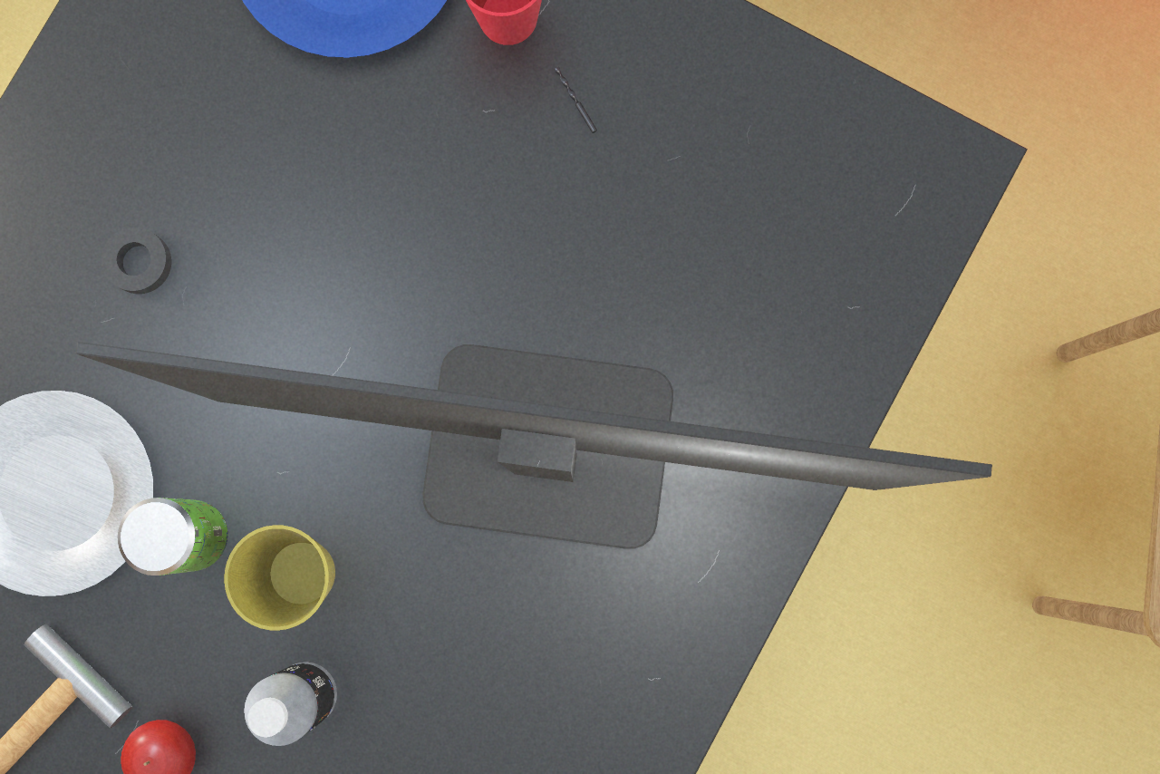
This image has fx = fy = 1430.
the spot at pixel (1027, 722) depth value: 6.9 feet.
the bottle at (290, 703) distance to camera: 3.9 feet.
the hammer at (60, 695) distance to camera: 4.3 feet.
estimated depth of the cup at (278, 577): 4.4 feet.
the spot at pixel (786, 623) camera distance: 7.0 feet.
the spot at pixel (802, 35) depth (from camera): 4.5 feet.
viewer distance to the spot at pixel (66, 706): 4.3 feet.
